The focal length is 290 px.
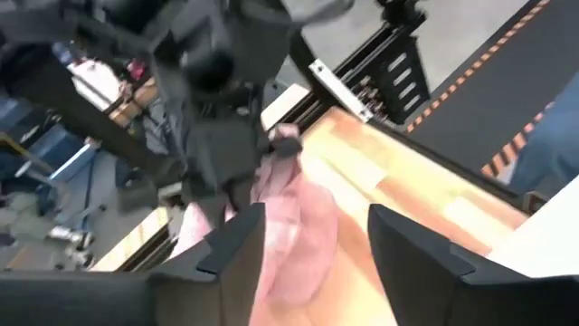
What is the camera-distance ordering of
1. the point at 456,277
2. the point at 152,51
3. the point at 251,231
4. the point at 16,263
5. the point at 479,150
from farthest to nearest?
the point at 16,263
the point at 479,150
the point at 152,51
the point at 251,231
the point at 456,277

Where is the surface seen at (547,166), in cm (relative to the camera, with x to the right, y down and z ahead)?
(52.3, 0.0, 59.4)

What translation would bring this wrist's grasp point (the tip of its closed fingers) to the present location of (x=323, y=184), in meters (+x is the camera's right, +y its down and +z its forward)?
(0.043, 0.012, 0.396)

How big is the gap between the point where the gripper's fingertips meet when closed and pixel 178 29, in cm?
18.5

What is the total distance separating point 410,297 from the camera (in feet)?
0.251

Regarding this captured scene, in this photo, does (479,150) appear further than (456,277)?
Yes

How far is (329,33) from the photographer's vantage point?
2.565 metres

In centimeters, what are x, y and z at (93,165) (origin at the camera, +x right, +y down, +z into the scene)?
(-252.0, -1.3, 368.6)

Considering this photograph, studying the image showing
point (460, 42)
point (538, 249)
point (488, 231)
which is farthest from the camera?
point (460, 42)

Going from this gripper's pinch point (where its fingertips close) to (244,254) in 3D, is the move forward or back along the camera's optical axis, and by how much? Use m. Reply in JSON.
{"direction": "back", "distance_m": 0.036}

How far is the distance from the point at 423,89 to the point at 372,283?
514 millimetres

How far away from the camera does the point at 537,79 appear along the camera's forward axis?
130.7 cm

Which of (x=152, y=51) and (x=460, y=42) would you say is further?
(x=460, y=42)

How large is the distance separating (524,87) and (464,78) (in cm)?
27.5

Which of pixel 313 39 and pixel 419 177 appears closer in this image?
pixel 419 177

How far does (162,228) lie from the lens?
669 millimetres

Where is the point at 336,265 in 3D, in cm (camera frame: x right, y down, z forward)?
(6.2, 13.8, 40.6)

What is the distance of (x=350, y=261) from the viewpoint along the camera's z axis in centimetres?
39.9

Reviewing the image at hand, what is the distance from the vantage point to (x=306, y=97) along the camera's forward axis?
2.155 feet

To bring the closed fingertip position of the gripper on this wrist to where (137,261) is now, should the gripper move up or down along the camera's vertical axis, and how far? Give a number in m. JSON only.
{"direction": "down", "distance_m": 0.192}

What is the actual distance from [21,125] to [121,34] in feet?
13.596

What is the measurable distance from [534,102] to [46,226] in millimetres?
3345

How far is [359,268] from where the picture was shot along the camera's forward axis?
38.7cm

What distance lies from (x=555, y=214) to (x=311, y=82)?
19.94 inches

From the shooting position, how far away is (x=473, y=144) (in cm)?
128.6

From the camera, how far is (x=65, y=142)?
3.479m

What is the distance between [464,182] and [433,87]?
1412 mm
